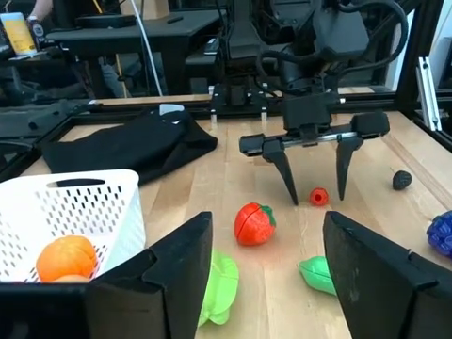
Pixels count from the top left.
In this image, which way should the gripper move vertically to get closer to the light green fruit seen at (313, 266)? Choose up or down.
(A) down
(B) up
(A)

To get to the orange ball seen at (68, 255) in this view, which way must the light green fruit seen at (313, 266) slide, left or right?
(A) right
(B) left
(B)

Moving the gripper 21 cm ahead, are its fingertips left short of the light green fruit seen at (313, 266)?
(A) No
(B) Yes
(A)

